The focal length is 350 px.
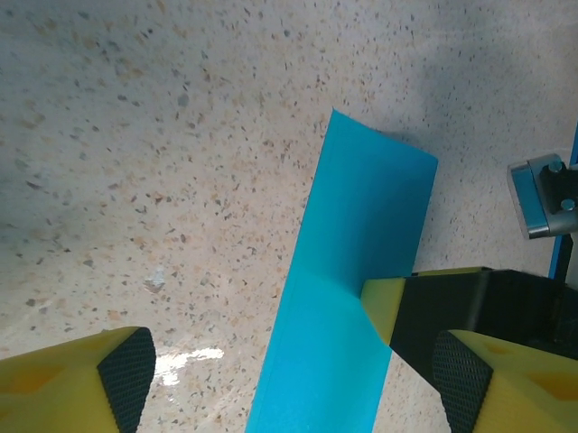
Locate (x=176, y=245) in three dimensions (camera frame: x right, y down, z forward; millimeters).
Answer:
(-45, 12, 142)

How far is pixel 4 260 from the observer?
106 millimetres

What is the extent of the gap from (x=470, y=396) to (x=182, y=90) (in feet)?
0.43

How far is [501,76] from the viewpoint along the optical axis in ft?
1.09

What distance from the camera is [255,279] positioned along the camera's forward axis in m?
0.17

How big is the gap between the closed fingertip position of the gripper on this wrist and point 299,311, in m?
0.10

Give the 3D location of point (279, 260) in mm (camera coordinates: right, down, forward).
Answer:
(-5, 22, 179)

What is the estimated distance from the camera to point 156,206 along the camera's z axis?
0.440ft

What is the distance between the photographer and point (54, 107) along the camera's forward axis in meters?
0.11

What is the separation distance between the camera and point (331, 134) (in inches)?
7.54

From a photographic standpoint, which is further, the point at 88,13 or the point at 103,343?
the point at 88,13

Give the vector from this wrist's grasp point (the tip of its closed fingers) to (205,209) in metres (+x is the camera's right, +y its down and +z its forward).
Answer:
(-0.036, -0.037, 0.055)

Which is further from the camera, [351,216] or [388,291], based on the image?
[351,216]

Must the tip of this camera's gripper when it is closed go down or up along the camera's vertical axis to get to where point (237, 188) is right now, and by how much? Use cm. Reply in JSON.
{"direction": "up", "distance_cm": 4.7}

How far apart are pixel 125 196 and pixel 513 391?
0.12 meters

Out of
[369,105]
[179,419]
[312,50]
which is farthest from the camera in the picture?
[369,105]

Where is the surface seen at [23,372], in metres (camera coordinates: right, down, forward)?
(-0.053, 0.031, 0.069)

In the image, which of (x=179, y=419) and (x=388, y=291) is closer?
(x=179, y=419)

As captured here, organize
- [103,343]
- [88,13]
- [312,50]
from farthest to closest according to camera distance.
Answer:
[312,50] → [88,13] → [103,343]

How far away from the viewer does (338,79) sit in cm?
18.9

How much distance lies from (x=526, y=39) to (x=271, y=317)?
0.39 m

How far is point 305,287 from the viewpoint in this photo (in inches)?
7.61

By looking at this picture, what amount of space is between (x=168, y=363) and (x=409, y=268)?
181mm

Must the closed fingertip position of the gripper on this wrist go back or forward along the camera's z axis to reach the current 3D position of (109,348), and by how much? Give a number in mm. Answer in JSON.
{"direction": "back", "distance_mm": 18}

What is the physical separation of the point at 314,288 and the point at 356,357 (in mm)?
73

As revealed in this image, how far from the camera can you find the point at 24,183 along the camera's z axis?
0.11 m

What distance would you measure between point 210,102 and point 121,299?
0.08 meters
